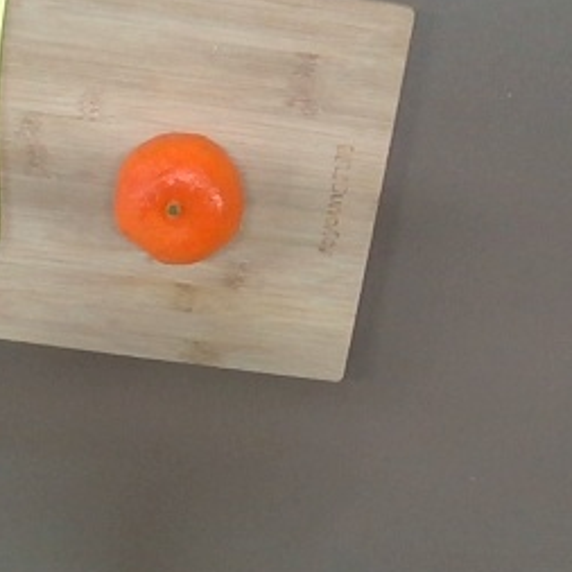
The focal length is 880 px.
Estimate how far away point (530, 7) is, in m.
0.510
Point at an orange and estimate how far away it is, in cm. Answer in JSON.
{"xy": [179, 188], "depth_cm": 47.5}
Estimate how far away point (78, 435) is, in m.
0.593
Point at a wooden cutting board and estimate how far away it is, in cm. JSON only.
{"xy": [125, 53], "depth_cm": 50.6}
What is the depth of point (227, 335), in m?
0.561
